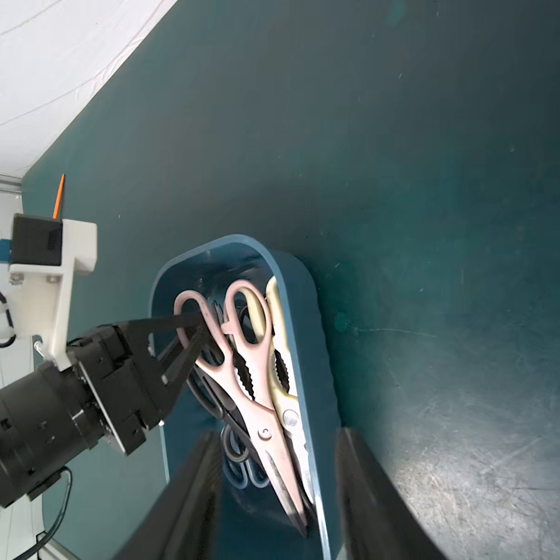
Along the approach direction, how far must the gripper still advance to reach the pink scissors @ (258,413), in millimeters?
121 millimeters from the fingertips.
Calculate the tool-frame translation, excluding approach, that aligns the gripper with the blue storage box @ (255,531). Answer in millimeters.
The gripper should go 9 millimeters to the left and 227 millimeters down.
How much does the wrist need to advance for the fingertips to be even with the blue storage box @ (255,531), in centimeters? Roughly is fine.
Roughly 9 centimeters.
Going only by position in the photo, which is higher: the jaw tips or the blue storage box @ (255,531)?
In the photo, the jaw tips appear higher than the blue storage box @ (255,531).
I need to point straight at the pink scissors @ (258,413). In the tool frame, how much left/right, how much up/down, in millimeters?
In the gripper's frame, pointing the fingers straight at the pink scissors @ (258,413) calls for a shift of 6 millimeters to the left and 122 millimeters down.
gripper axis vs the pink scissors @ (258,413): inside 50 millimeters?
Nope
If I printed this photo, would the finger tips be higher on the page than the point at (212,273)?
Nope.
